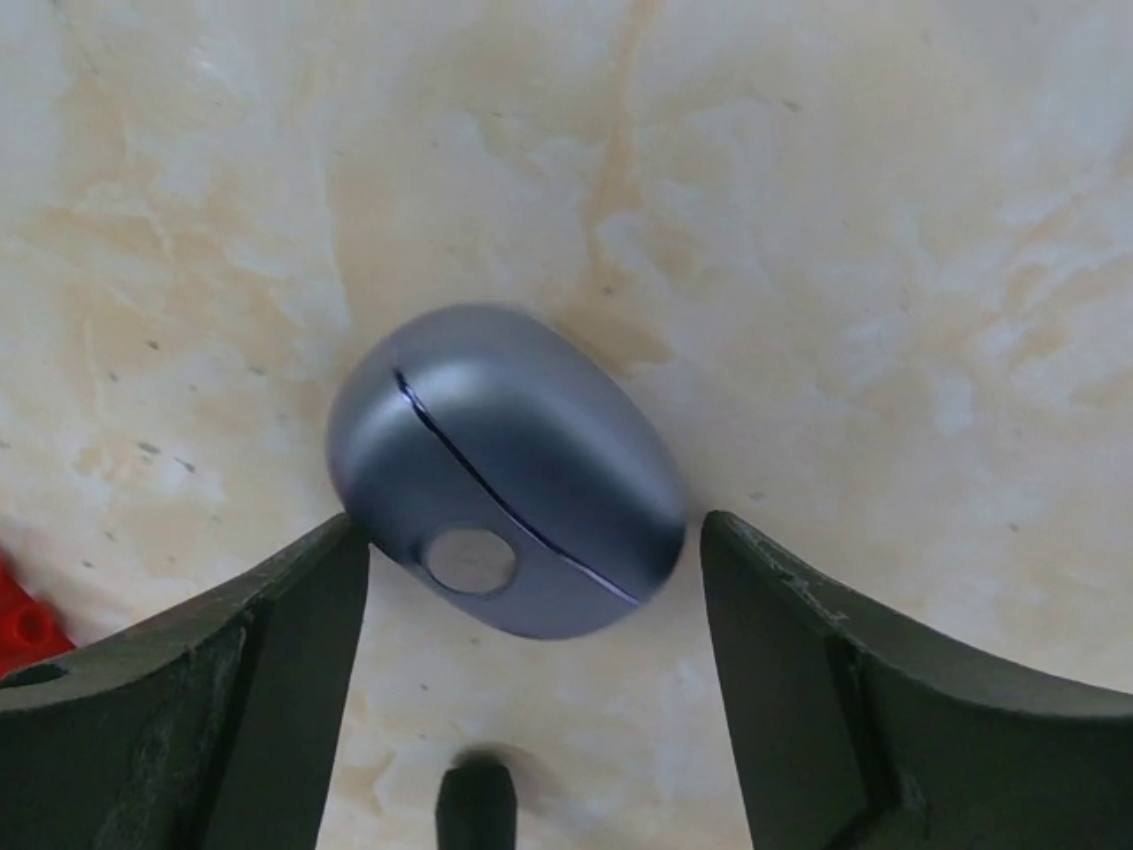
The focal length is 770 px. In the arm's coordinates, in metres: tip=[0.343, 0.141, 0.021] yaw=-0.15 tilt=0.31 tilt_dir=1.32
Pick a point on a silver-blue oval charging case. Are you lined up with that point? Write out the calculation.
Silver-blue oval charging case: at (507, 482)
Where the gripper would land: (532, 535)
Offset right in the image ≈ -0.004 m
Offset up in the image ≈ 0.028 m
Image right, in the arm's axes = (cos(yaw), sin(yaw)) = (cos(-0.15), sin(-0.15)) = (0.989, -0.149)
Image up, in the arm's axes = (-sin(yaw), cos(yaw)) = (0.149, 0.989)
Move = offset right · image right + offset up · image up = -0.004 · (0.989, -0.149) + 0.028 · (0.149, 0.989) = (0.000, 0.028) m
Goal = tip + move = (0.343, 0.141) + (0.000, 0.028) = (0.343, 0.169) m
Distance to move = √(0.000² + 0.028²) = 0.028 m
Lined up (within 0.02 m)? 0.028 ≥ 0.02, so no
